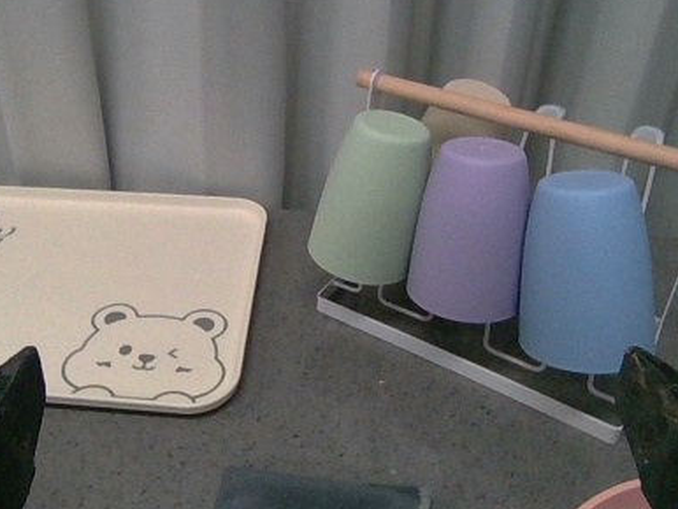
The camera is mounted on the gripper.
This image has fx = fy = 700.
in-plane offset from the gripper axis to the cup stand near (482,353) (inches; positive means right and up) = (+6, -10)
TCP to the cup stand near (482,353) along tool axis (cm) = 30
